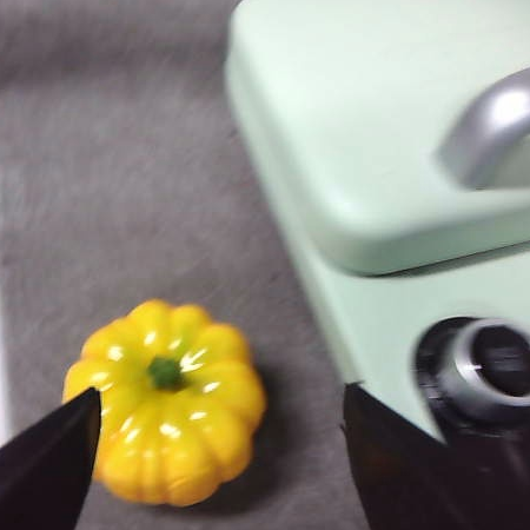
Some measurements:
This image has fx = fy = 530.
(1) If only the right half of the picture were blacked out, would the lid at column 415, row 165 be mostly blacked out too?
Solution: yes
(2) If this photo were mirrored by mistake, on which side of the glossy yellow-orange pumpkin at column 173, row 375 would the lid at column 415, row 165 appear, left or right?
Solution: left
(3) Sweeping a ruler's edge top-to-bottom across the picture, which object does it meet first, the glossy yellow-orange pumpkin at column 173, row 375 or the lid at column 415, row 165?
Solution: the lid
(4) In a coordinate system for this image where y increases upward, would the lid at column 415, row 165 get a lower y value than the glossy yellow-orange pumpkin at column 173, row 375?
Solution: no
